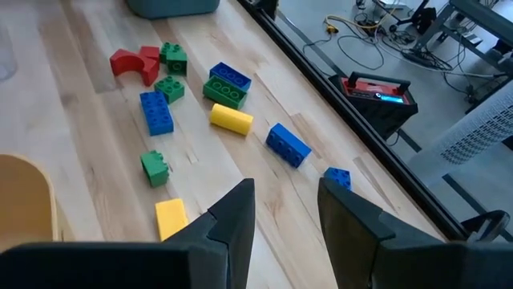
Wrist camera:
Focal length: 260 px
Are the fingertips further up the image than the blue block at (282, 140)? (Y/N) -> N.
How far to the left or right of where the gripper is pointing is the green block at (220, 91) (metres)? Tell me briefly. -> I'd say 0.076 metres left.
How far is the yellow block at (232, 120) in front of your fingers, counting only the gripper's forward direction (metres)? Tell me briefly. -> I'd say 0.274 metres.
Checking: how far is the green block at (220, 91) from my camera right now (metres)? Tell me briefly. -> Roughly 0.421 metres.
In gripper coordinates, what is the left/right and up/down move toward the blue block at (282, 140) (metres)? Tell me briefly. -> Go 0.021 metres right and 0.069 metres down.
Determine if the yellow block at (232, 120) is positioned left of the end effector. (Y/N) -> Y
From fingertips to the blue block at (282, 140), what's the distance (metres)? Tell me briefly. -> About 0.267 metres straight-line.
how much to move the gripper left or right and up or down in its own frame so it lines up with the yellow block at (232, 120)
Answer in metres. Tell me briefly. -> Move the gripper 0.051 metres left and 0.043 metres down.
